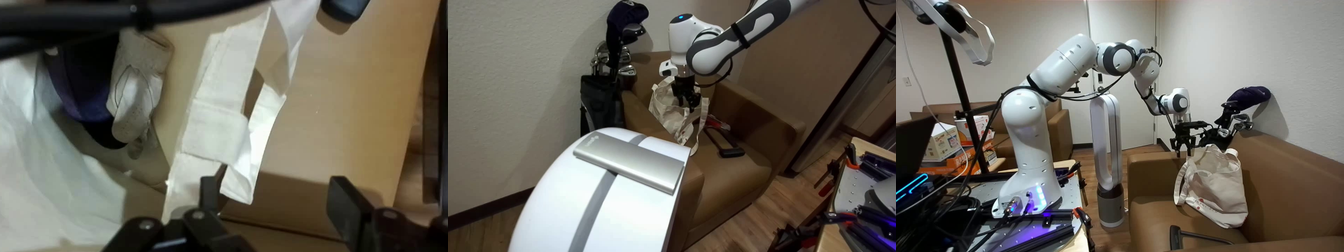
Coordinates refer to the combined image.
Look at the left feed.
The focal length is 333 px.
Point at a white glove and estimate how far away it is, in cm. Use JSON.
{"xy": [138, 86], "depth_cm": 33.4}
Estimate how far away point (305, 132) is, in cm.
45.5
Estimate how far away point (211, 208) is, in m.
0.132
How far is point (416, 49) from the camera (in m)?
0.447
